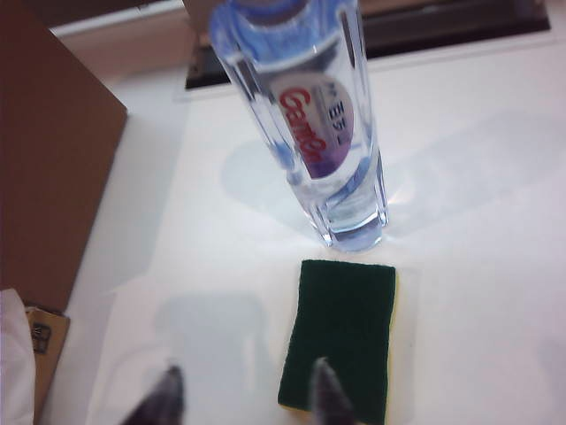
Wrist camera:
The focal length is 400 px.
In the wrist camera view, aligning the jaws with the bottle takes a move of 0.9 cm to the right and 5.4 cm up.
The approach depth from the fingertips to the sponge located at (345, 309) is about 14.1 cm.
In this image, the depth of the brown cardboard box located at (62, 119) is roughly 37.5 cm.
